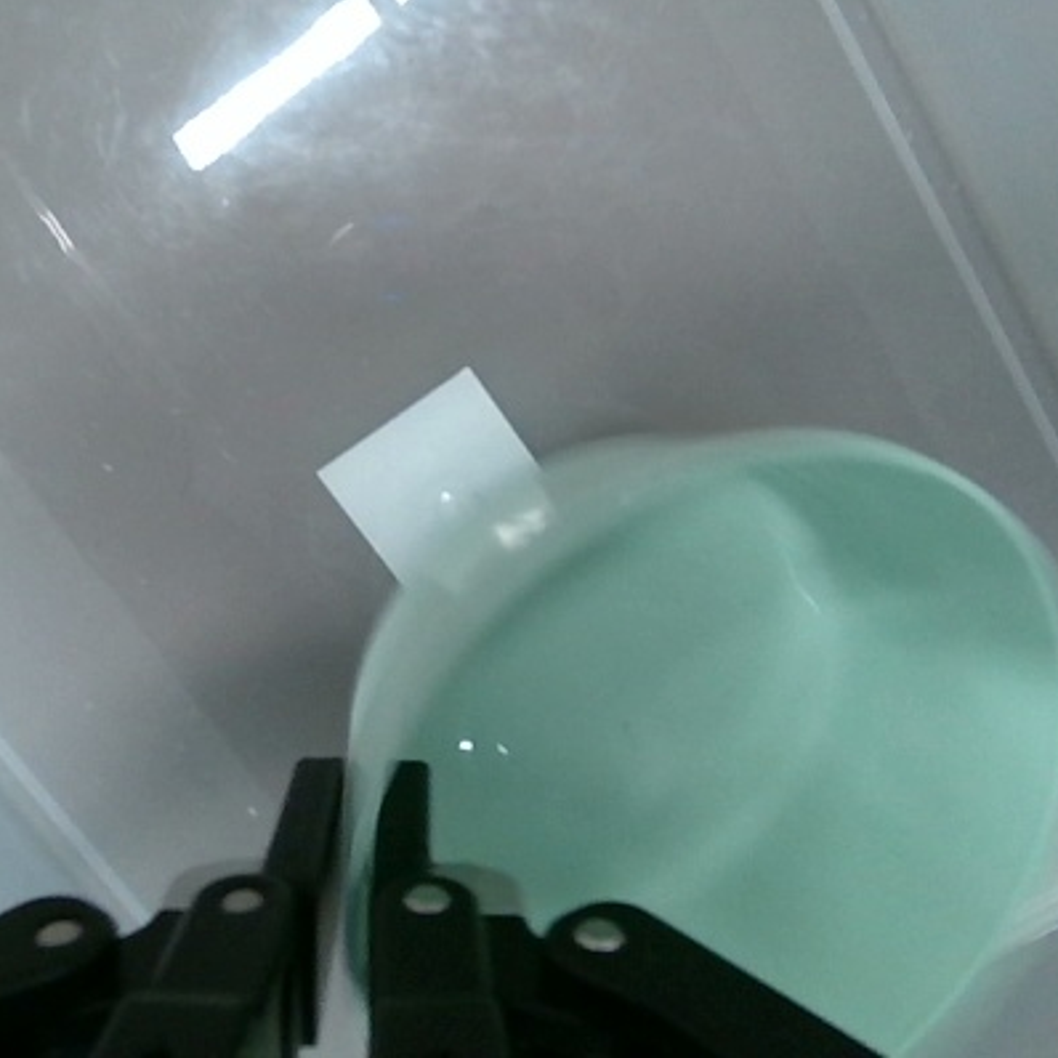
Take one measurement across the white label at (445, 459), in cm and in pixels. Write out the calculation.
True size ≈ 3.6 cm
Endpoints: (356, 528), (503, 415)
Size in the image = √((503 − 356)² + (528 − 415)²) = 185 px
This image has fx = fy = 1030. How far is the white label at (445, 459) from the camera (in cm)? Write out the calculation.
Depth = focal length × true size ÷ size in the image = 1030 × 3.6 ÷ 185 = 20.0 cm
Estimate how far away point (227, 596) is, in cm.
20.4
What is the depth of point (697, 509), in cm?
19.3
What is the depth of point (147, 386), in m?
0.19
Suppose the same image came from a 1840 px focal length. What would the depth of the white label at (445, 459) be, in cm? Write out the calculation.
Depth = focal length × true size ÷ size in the image = 1840 × 3.6 ÷ 185 = 35.8 cm
